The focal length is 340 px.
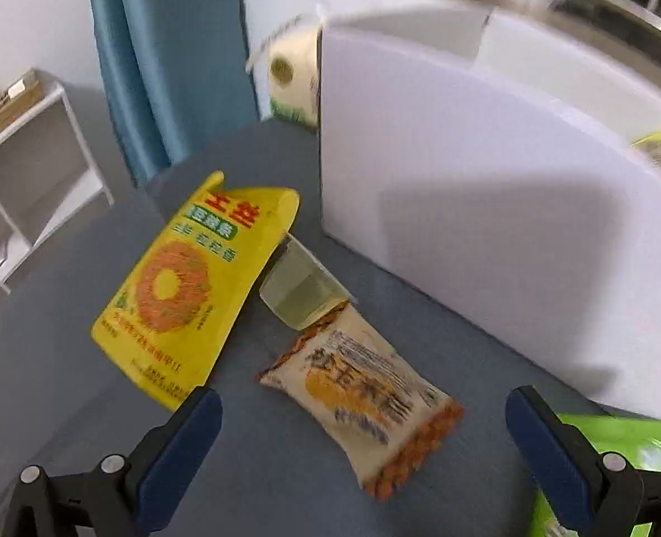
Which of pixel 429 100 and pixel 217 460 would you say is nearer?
pixel 429 100

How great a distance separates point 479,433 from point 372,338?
0.067 meters

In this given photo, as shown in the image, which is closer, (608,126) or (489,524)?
(489,524)

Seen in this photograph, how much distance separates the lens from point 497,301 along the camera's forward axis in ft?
0.468

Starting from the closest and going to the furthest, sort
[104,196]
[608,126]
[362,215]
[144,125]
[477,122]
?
[477,122] → [362,215] → [608,126] → [144,125] → [104,196]

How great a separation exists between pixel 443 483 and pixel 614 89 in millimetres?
294

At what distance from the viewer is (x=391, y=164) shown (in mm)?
134

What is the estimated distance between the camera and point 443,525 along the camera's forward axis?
4.27 inches

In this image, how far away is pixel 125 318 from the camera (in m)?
0.161

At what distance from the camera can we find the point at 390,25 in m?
0.139

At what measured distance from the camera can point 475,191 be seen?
4.54 inches

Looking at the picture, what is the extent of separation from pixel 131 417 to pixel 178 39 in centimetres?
49.8

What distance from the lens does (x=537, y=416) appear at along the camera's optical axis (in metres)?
0.076

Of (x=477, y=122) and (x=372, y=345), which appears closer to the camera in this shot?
(x=477, y=122)

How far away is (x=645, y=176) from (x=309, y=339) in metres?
0.142

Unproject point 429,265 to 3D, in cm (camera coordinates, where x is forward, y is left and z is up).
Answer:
(15.9, -4.7, 0.2)

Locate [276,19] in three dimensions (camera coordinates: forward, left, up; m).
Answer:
(0.397, 0.085, 0.360)

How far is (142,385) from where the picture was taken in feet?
0.478

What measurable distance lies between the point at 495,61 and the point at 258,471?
0.331 meters

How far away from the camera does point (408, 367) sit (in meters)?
0.145

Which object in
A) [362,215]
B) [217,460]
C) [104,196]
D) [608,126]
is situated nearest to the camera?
[217,460]

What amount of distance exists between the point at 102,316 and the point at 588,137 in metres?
0.238

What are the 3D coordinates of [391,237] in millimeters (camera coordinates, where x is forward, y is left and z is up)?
(165, -29, 15)
